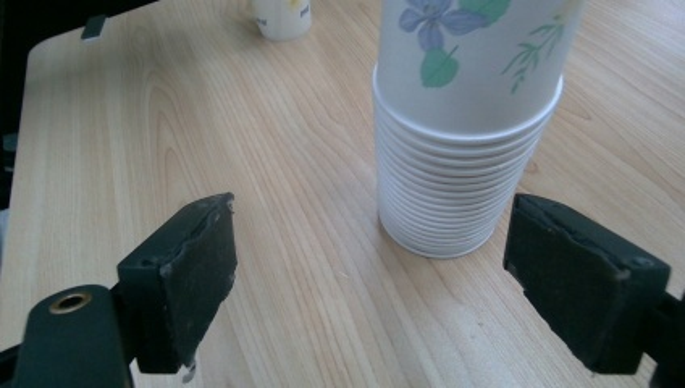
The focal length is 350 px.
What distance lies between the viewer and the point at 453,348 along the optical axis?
0.18 meters

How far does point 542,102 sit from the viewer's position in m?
0.12

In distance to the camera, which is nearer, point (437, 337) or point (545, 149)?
point (437, 337)

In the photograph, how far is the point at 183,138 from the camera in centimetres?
28.6

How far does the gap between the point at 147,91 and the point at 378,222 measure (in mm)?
256

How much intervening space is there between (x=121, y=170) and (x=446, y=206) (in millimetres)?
249

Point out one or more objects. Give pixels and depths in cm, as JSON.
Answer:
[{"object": "single cup", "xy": [280, 16], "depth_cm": 32.2}]

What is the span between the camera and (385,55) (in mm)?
124

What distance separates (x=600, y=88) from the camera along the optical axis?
26.3 centimetres

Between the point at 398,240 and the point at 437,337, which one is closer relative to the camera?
the point at 437,337

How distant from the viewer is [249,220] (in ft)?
0.77

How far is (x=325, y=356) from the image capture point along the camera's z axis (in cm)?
18.2

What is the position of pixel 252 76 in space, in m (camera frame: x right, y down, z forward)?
(-0.081, -0.107, 0.320)

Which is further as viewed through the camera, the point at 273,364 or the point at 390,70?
the point at 273,364

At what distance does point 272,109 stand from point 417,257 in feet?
0.56

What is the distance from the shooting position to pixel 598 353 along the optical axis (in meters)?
0.07

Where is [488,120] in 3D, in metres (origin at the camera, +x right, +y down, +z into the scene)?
(0.049, -0.024, 0.116)

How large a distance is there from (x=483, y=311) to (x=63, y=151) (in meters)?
0.34
